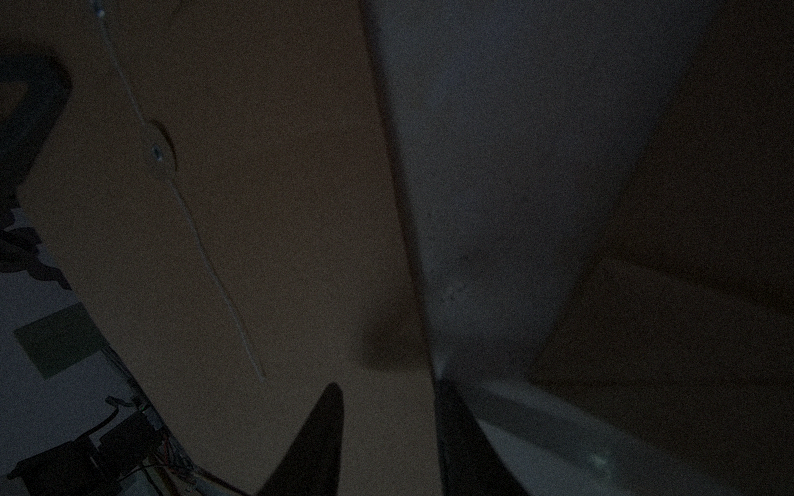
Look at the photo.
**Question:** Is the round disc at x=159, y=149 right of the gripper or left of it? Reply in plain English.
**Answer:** Left, as far as I can tell.

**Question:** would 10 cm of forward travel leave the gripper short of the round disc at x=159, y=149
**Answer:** no

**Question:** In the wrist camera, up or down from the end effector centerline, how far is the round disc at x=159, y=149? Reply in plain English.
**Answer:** You need 6.5 cm up.

